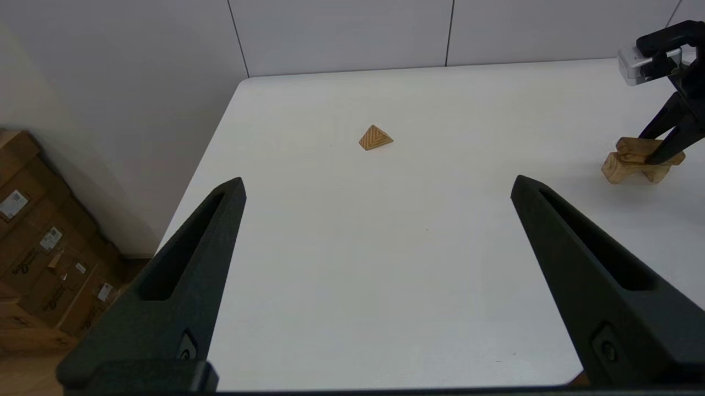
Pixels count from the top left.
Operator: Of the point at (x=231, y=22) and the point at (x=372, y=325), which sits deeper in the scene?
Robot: I think the point at (x=231, y=22).
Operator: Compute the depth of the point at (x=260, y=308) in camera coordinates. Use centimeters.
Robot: I'd estimate 34.7 cm.
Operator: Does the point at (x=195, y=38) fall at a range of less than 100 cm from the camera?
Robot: Yes
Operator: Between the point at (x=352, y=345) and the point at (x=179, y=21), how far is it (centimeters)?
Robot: Around 65.2 cm.
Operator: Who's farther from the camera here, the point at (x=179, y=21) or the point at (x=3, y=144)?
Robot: The point at (x=3, y=144) lies farther out.
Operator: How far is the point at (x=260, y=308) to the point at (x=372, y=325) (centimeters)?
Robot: Close to 11.1 cm.
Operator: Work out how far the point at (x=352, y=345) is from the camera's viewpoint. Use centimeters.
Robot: I'd say 31.8 cm.
